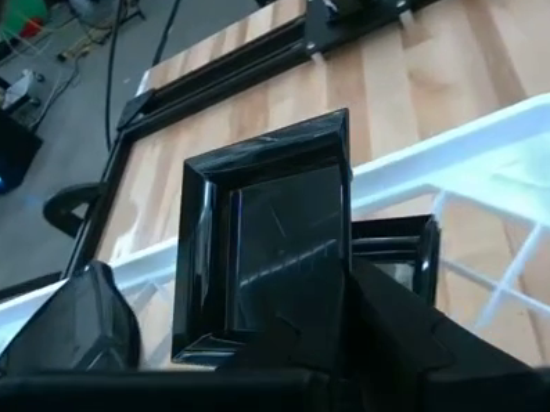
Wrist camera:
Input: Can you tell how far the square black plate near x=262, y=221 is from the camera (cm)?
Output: 13.4 centimetres
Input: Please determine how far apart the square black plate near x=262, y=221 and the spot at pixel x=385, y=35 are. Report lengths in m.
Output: 0.419 metres
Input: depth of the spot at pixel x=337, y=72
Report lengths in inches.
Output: 19.5 inches
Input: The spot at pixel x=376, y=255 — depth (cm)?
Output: 13.5 centimetres
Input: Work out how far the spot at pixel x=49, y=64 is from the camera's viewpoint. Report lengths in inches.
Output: 186.5 inches
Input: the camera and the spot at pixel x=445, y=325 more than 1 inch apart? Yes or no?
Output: yes
